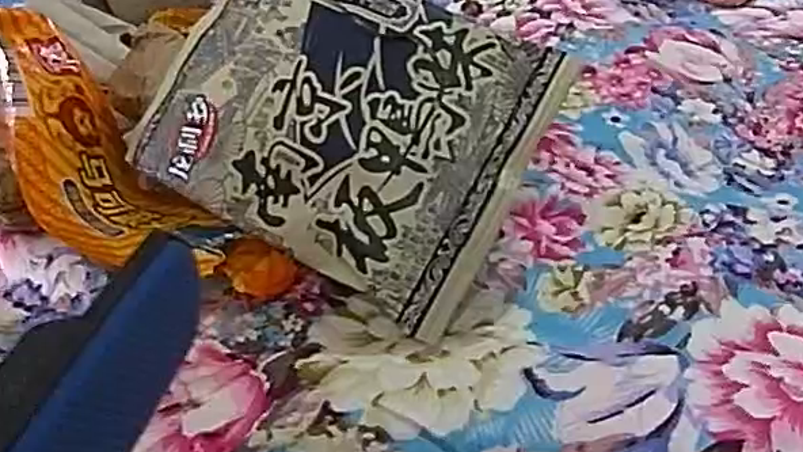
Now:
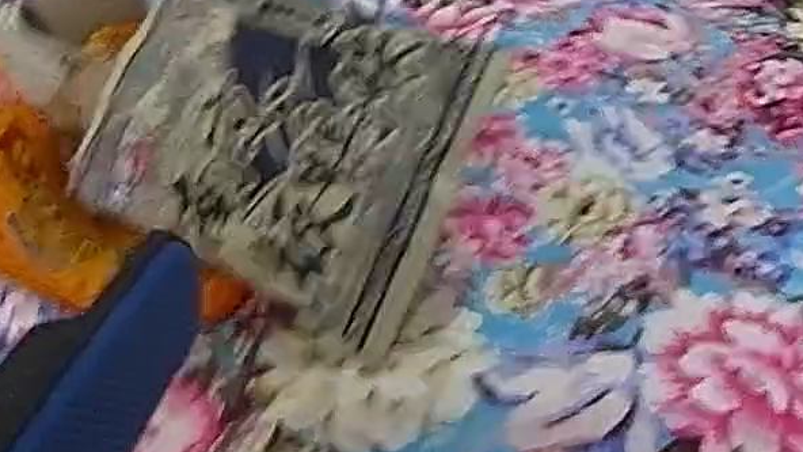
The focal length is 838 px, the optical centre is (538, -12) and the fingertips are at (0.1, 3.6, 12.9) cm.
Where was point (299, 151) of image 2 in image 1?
[367, 139]
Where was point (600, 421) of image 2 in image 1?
[644, 420]
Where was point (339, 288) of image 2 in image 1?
[398, 274]
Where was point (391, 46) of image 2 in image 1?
[466, 43]
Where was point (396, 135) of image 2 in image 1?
[465, 129]
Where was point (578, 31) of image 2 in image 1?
[634, 49]
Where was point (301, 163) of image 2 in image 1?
[368, 151]
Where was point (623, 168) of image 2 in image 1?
[674, 182]
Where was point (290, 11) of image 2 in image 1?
[369, 1]
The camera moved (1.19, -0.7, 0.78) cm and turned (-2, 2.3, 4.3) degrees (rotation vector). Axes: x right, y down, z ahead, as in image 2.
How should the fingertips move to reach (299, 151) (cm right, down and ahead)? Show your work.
Match in image 1: (367, 139)
Lens distortion: too large to triangulate
Depth ≈ 22.3 cm
Right of the camera ≈ -6.7 cm
Down from the camera ≈ 4.5 cm
From the fingertips = (right, down, depth) − fingertips = (-6.7, 4.5, 22.3) − (0.1, 3.6, 12.9) = (-6.8, 0.9, 9.4) cm
Would the fingertips close on that exact spot? no
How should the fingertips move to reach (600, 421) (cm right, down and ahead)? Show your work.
Match in image 1: (644, 420)
Lens distortion: significant, but it mostly cancels in the depth
With the camera's turn undone = (644, 420) rotated by (2, -2.3, -4.3) degrees = (639, 374)
Disparity in y = 374 − 421 = -47 px
Pixels from centre = 374 − (-12) = 386 px
Depth = (focal length × move down − pixels from centre × move ahead) ÷ disparity = (838 × (-0.7) − 386 × 0.78) ÷ (-47) = (-586.6 − 301.08) ÷ (-47) = -887.68 ÷ (-47) = 18.9 cm
Right of the camera ≈ 1.5 cm
Down from the camera ≈ 10.8 cm
From the fingertips = (right, down, depth) − fingertips = (1.5, 10.8, 18.9) − (0.1, 3.6, 12.9) = (1.4, 7.2, 6.0) cm
Would the fingertips close on that exact spot? no
